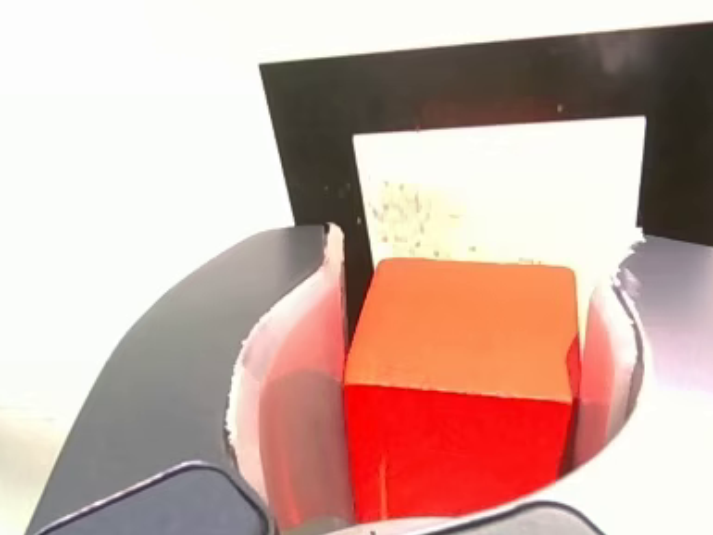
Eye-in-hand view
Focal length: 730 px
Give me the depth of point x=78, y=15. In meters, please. About 0.158 m.
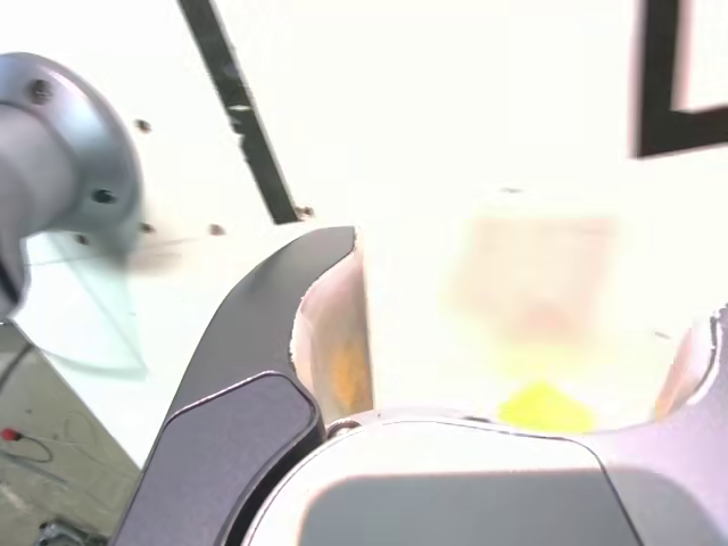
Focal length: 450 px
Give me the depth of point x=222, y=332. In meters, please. About 0.085 m.
